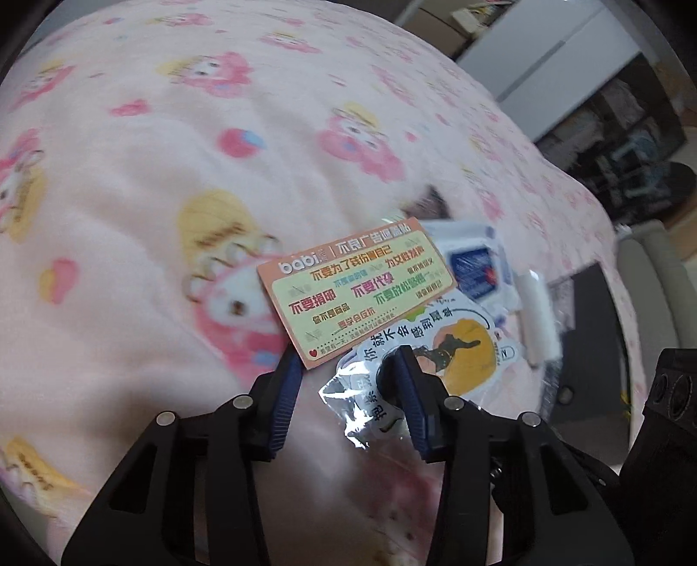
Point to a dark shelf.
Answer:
(619, 118)

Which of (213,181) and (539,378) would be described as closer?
(213,181)

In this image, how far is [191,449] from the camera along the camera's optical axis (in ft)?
0.201

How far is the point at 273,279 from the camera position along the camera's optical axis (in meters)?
0.116

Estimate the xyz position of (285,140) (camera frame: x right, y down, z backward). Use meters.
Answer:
(-0.043, -0.101, -0.167)

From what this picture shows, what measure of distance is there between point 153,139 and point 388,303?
0.168 m

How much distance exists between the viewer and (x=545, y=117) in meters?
1.195

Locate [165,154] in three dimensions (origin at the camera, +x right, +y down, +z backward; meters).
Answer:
(-0.103, -0.073, -0.113)

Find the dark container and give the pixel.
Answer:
[584, 340]

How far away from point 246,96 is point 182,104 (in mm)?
53

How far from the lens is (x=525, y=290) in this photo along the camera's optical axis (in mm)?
243

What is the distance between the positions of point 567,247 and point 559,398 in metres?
0.513

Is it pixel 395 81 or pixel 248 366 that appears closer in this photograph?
pixel 248 366

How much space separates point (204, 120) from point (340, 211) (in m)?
0.116

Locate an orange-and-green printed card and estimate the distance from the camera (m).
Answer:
(355, 290), 0.128 m

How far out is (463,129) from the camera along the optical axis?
1.343 feet

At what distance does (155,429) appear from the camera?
0.187ft

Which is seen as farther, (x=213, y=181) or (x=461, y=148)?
(x=461, y=148)

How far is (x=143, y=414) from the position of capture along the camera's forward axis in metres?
0.070

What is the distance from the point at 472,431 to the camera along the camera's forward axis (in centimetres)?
6.3
